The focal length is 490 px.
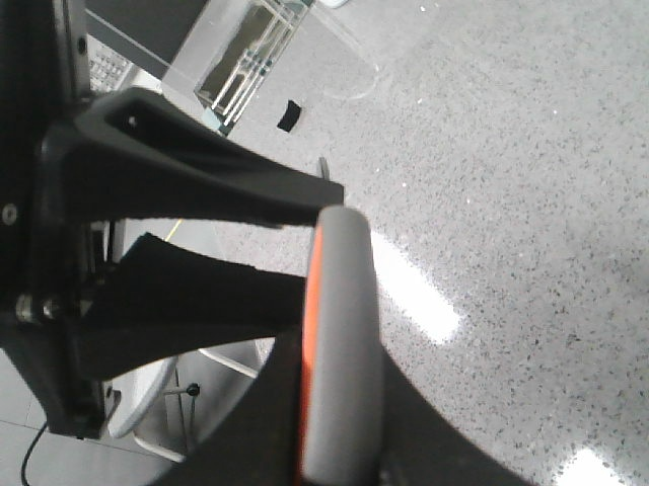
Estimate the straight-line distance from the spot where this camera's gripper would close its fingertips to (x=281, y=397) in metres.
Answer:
0.035

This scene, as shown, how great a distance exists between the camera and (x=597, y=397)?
0.901 feet

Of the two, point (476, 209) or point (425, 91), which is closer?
point (476, 209)

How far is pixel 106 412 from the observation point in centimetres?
18.4

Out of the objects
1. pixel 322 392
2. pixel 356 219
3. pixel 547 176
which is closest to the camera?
pixel 322 392

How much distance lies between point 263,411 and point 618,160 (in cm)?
32.9

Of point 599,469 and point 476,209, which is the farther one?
point 476,209

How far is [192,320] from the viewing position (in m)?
0.143

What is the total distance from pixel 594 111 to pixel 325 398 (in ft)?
1.203

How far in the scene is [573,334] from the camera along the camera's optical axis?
30.0 cm

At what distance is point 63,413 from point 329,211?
0.411 ft

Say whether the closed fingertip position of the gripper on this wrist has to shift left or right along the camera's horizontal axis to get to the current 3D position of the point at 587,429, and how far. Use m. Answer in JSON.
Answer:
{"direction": "right", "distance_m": 0.140}

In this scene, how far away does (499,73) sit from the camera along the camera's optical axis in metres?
0.460

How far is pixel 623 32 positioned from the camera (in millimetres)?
374

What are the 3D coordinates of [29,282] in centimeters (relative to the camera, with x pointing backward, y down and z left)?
(-13.2, 1.3, 7.9)

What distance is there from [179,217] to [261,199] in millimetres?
21

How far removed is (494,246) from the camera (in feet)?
1.227

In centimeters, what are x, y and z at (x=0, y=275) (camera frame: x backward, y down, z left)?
(-12.8, 1.1, 8.4)

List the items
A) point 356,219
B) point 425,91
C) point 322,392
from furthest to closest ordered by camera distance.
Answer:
point 425,91, point 356,219, point 322,392

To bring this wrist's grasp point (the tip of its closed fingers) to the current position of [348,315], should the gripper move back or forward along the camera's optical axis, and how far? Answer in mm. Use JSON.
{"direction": "back", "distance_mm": 40}

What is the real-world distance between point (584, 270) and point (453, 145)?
0.188 meters

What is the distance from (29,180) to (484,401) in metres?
0.294

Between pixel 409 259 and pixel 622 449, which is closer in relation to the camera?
pixel 622 449

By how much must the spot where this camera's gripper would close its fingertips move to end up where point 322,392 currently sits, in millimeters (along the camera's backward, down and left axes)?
(49, -10, 1)

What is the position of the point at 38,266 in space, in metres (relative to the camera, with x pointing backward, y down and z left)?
(-0.132, 0.009, 0.076)

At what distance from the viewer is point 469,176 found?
429 millimetres

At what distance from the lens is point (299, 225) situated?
0.435 ft
